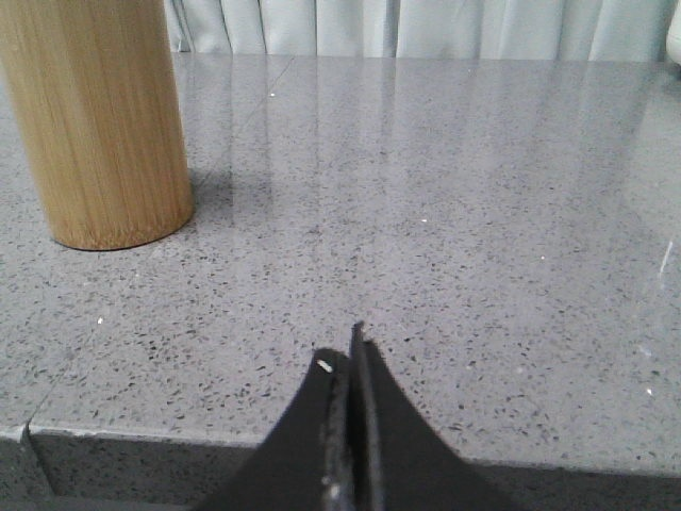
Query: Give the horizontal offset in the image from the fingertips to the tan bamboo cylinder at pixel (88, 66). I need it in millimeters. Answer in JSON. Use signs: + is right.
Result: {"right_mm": -115}
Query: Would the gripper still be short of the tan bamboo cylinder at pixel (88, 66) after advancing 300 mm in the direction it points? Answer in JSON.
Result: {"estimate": false}
